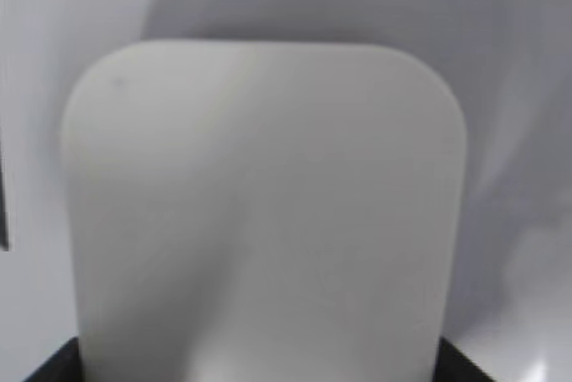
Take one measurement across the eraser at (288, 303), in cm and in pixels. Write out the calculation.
Actual size ≈ 5.7 cm
Edge pixels: (79, 303), (444, 303)
Size in the image = 444 - 79 = 365 px
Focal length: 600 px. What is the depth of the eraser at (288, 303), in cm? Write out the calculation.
Depth = focal length * actual size / size in the image = 600 * 5.7 / 365 = 9.4 cm
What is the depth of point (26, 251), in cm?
13.5
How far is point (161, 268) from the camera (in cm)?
9.2
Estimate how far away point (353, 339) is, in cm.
9.6
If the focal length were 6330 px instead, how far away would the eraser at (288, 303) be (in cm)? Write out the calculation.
Depth = focal length * actual size / size in the image = 6330 * 5.7 / 365 = 98.9 cm
